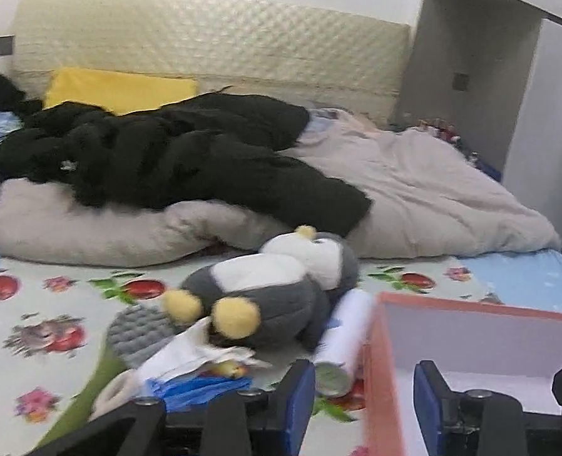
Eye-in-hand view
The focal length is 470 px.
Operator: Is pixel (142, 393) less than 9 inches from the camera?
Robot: no
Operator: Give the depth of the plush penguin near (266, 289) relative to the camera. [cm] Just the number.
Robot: 58.1
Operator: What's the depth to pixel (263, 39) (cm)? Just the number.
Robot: 195.6
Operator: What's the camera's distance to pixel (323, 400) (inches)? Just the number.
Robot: 21.9
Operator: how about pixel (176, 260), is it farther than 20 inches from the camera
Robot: yes
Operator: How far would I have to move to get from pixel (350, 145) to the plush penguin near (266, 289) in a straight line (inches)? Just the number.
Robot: 31.5
